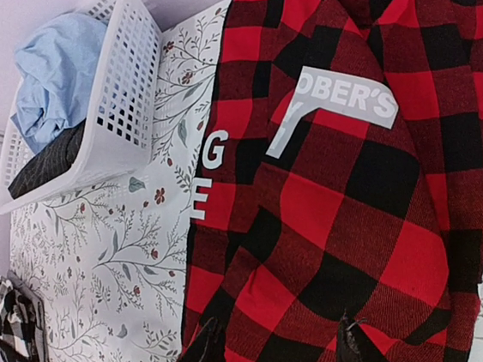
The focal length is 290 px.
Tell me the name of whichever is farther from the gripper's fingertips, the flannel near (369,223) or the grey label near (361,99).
grey label
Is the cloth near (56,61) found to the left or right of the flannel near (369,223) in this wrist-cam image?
left
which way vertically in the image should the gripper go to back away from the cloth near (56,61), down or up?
down
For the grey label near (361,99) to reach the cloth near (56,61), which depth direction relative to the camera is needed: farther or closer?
farther
